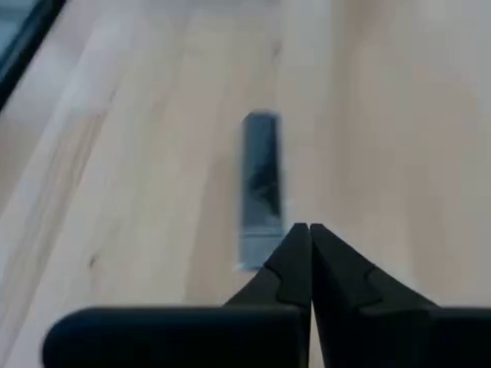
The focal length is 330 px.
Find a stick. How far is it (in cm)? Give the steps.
Location: (259, 184)
Edges: (241, 191), (279, 192)
Span in the image = sqrt((279 - 241)^2 + (192 - 191)^2) = 38 px
Real span ≈ 2.7 cm
Distance from the camera = focal length * real span / span in the image = 330 * 2.7 / 38 = 23.4 cm
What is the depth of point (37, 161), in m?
0.247
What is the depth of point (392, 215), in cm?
22.2
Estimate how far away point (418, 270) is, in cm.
20.4
